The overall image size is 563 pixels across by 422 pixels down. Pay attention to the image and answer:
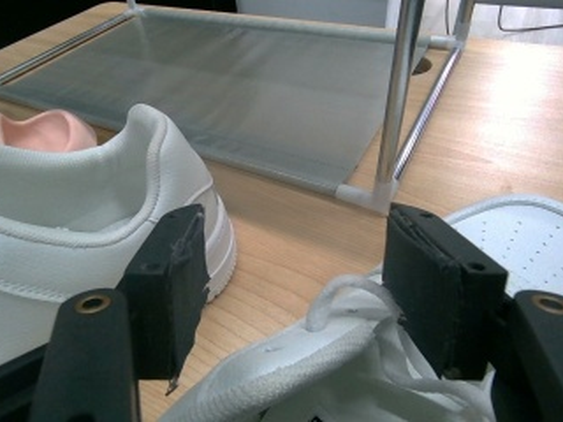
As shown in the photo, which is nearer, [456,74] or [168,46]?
[456,74]

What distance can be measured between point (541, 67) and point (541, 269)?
299 mm

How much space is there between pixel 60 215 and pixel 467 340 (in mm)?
209

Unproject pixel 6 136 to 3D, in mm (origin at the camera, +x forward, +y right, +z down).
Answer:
(279, -209, -57)

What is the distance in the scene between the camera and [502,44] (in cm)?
40.6

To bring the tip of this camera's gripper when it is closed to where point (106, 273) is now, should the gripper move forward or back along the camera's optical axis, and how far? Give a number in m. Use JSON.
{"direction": "forward", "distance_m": 0.048}

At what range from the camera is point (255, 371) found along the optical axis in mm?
86

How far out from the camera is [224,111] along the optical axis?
1.171 feet

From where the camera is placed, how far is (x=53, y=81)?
435 mm

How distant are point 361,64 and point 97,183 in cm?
29.7

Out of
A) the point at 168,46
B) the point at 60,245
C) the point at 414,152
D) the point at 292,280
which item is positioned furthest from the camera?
the point at 168,46

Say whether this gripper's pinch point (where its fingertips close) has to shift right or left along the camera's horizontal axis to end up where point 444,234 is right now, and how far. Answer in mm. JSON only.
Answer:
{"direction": "right", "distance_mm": 32}

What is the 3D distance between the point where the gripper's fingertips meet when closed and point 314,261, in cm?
12.5

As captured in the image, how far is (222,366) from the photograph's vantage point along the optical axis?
0.308ft

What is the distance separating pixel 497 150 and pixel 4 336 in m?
0.33

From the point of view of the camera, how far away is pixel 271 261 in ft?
0.78

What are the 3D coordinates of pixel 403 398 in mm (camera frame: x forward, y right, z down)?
(113, 35, 54)

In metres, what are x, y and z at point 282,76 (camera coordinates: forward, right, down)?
(0.395, 0.000, -0.139)

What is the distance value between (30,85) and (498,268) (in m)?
0.52

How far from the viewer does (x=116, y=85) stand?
0.41m

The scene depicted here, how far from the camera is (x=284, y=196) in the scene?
0.28 m

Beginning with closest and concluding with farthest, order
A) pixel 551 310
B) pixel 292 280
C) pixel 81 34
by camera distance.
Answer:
pixel 551 310 < pixel 292 280 < pixel 81 34

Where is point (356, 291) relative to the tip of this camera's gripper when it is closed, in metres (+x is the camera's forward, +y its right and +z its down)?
(-0.011, 0.016, 0.015)

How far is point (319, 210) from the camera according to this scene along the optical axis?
0.864 ft

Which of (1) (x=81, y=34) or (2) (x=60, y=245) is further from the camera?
(1) (x=81, y=34)

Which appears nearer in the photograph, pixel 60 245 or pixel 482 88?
pixel 60 245

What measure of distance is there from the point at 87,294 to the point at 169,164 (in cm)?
10.8
